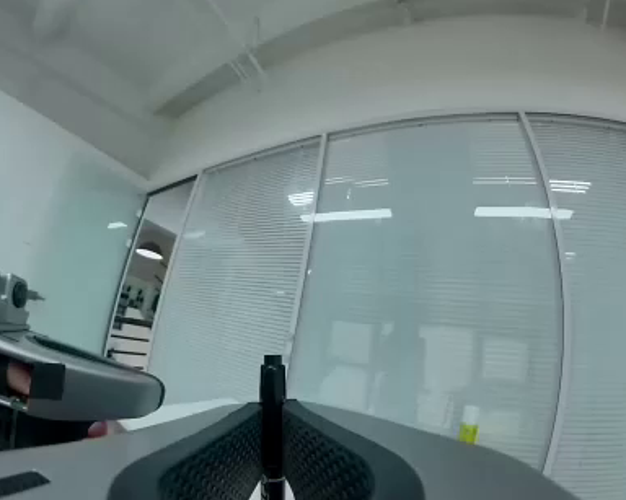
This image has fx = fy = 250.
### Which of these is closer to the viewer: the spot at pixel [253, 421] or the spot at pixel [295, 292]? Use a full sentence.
The nearer to the camera, of the spot at pixel [253, 421] and the spot at pixel [295, 292], is the spot at pixel [253, 421].

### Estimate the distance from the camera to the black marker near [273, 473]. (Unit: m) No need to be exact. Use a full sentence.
In this image, the depth of the black marker near [273, 473] is roughly 0.08 meters.

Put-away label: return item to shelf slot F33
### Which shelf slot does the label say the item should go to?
Slot F33

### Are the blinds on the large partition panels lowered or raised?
The blinds are lowered.

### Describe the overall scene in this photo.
The view looks up from a wrist or hand-held camera inside a bright, white-walled office-like room. Tall glass partition panels with blinds stretch across the background, reflecting ceiling lights. Dark gripper parts fill the bottom edge, with a thin black object standing upright in the middle.

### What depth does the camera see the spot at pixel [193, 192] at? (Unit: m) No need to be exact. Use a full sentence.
Along the camera's viewing axis, the spot at pixel [193, 192] is 1.80 meters out.

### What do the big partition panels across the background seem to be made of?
Glass, with thin frames

